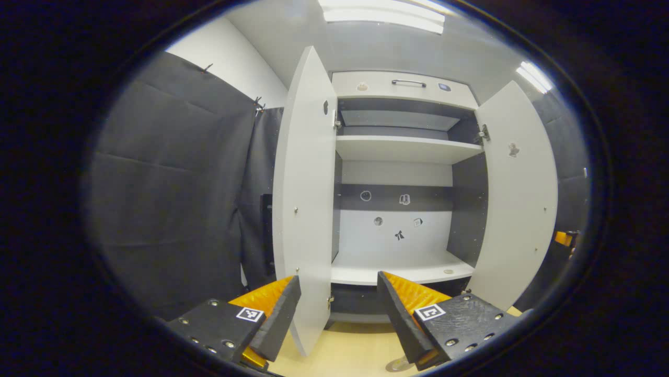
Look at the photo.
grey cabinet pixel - (402, 149)
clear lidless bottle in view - no
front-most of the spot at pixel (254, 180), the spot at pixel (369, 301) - the spot at pixel (369, 301)
